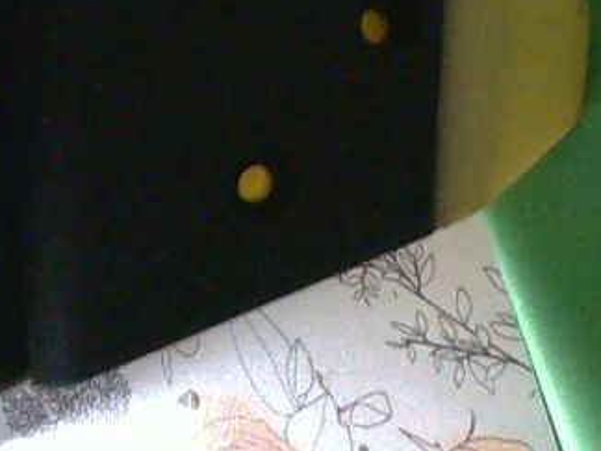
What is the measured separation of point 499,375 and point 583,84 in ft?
0.145

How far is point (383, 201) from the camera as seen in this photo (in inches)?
2.47

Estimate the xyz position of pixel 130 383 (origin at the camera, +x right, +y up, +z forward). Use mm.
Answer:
(-38, -35, 166)

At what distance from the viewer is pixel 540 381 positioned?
10.2cm

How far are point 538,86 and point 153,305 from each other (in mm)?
45

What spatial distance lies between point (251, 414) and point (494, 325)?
0.058 metres

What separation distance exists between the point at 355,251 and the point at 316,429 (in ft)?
0.256

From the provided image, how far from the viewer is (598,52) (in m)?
0.090

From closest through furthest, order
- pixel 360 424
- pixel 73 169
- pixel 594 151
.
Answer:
pixel 73 169, pixel 594 151, pixel 360 424

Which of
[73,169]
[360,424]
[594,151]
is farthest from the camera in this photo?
[360,424]

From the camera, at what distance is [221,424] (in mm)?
149

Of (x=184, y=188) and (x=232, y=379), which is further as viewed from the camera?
(x=232, y=379)

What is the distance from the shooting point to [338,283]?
4.88 inches

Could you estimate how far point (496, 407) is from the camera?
10.7cm

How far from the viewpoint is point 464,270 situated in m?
0.108

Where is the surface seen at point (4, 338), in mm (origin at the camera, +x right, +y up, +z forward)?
(-24, -9, 62)

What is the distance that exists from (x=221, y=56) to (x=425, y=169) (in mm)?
19

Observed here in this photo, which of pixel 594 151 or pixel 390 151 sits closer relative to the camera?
pixel 390 151

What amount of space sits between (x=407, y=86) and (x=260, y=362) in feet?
0.287

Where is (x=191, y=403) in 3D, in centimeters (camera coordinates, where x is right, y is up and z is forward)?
(-2.3, -3.8, 15.4)

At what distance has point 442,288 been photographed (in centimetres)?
11.1

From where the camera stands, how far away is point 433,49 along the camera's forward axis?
6.2 centimetres
